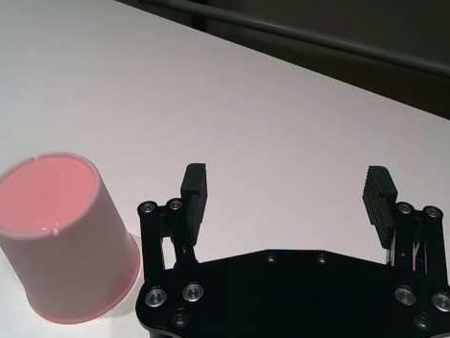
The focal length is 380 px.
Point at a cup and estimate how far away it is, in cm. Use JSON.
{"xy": [60, 251], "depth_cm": 17.6}
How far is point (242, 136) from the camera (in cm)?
33.9
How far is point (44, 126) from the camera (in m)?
0.328
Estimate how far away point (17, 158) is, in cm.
30.0
